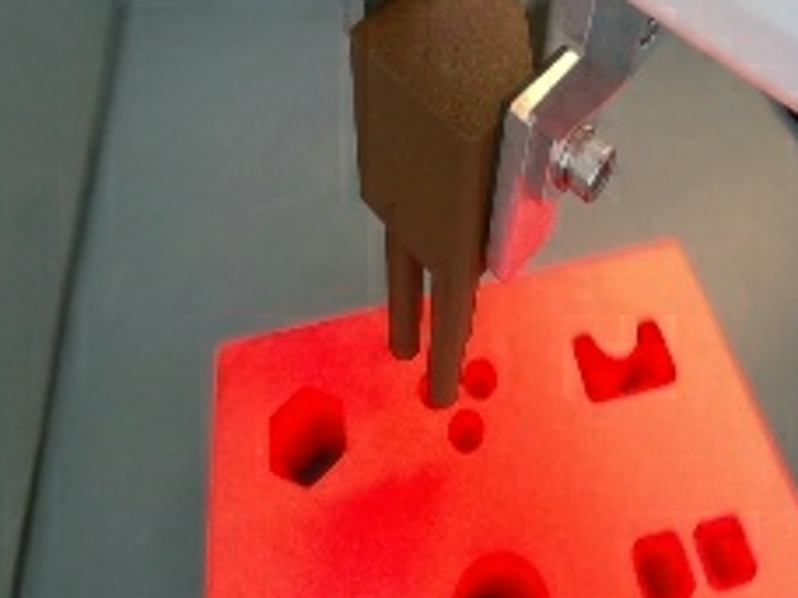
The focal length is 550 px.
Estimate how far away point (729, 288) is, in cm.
31.9
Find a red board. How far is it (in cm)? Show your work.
Position in the image: (607, 470)
Edge pixels: (211, 489), (792, 489)
Size in the image = 792 - 211 = 581 px
True size ≈ 23.3 cm
Distance = focal length × true size / size in the image = 550 × 23.3 / 581 = 22.1 cm
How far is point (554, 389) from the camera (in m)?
0.239
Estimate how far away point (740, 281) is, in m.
0.321
